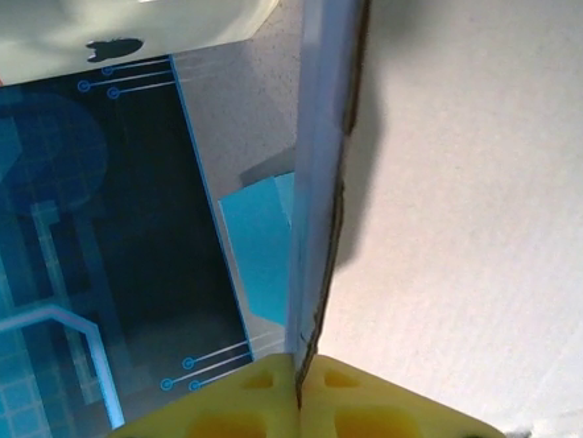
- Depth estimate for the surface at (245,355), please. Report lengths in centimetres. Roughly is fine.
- The surface at (245,355) sits about 83 cm away.
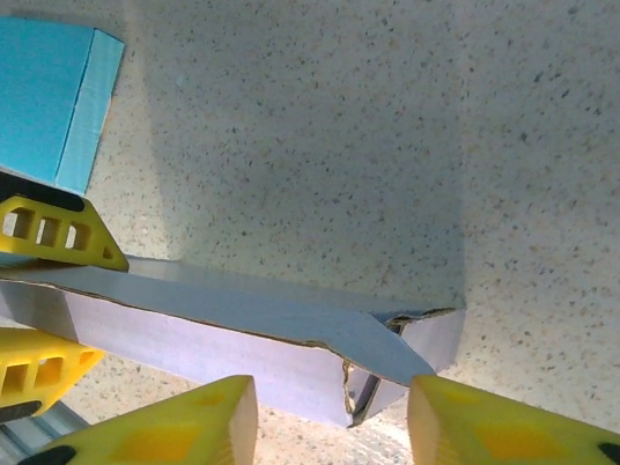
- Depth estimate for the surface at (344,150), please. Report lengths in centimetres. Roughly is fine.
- The surface at (344,150) sits about 28 cm away.
